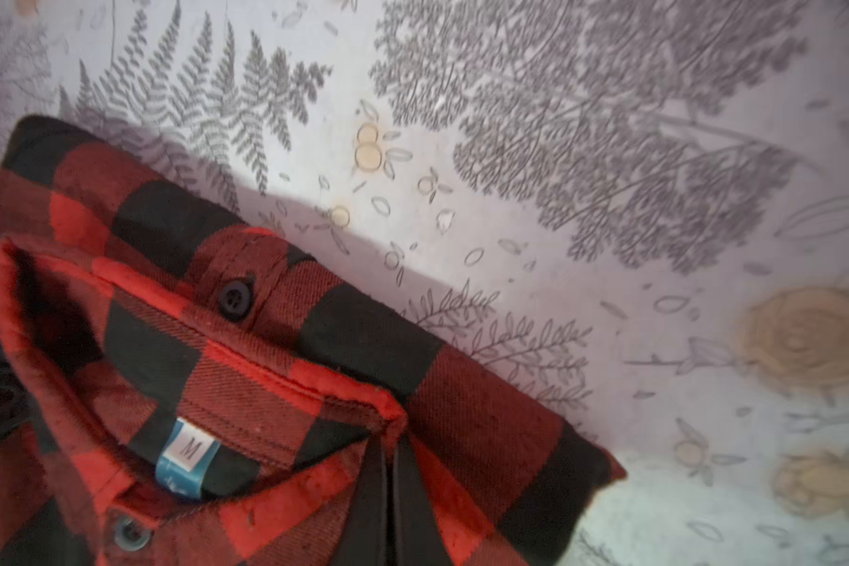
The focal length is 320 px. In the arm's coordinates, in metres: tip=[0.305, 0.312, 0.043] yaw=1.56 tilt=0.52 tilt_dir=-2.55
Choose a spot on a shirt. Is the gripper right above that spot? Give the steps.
Shirt: pixel (162, 323)
Spot straight below the gripper: (411, 410)
Error right in the image ≈ -0.072 m
Error up in the image ≈ 0.036 m
Image right, in the arm's axes = (cos(yaw), sin(yaw)) = (cos(1.56), sin(1.56)) = (0.011, 1.000)
Image up, in the arm's axes = (-sin(yaw), cos(yaw)) = (-1.000, 0.011)
Move = error right * image right + error up * image up = -0.072 * (0.011, 1.000) + 0.036 * (-1.000, 0.011) = (-0.037, -0.072) m
Goal = tip + move = (0.305, 0.312) + (-0.037, -0.072) = (0.268, 0.240) m
Distance to move = sqrt((-0.037)^2 + (-0.072)^2) = 0.081 m
Lined up (within 0.02 m)? 0.081 >= 0.02, so no
